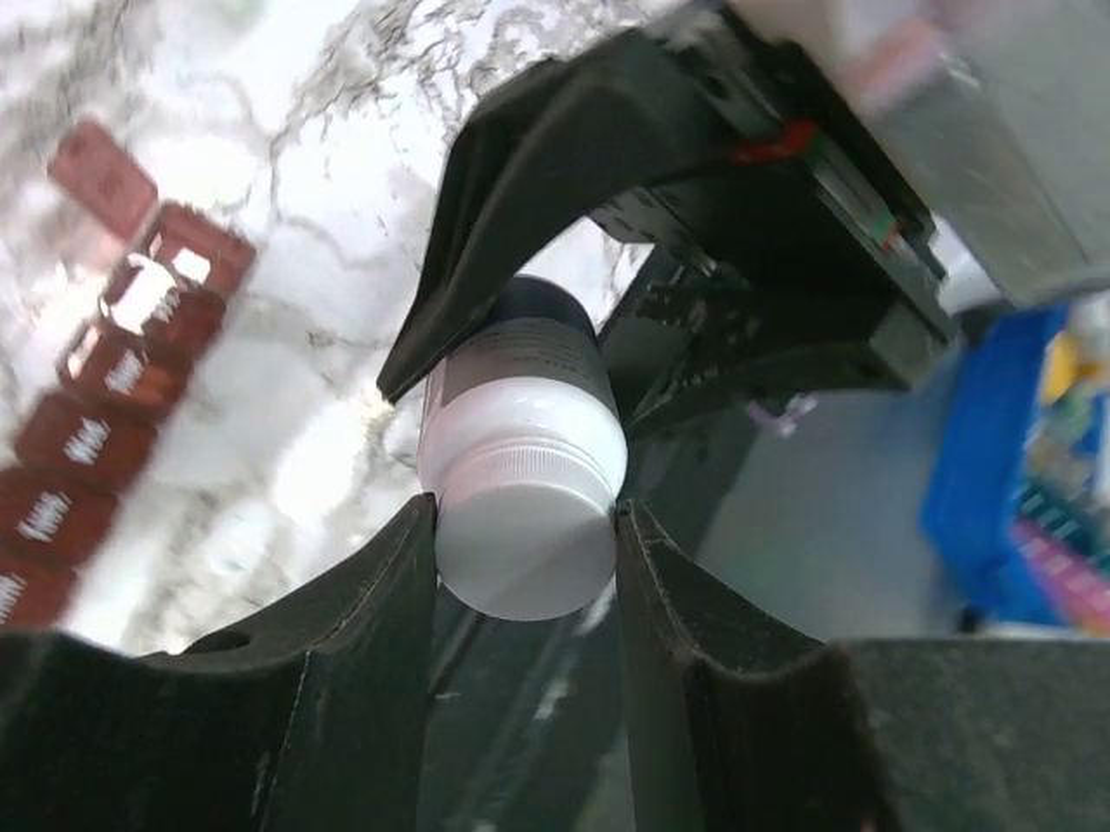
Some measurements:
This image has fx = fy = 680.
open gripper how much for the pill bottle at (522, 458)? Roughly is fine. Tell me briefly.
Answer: Somewhere near 48 mm.
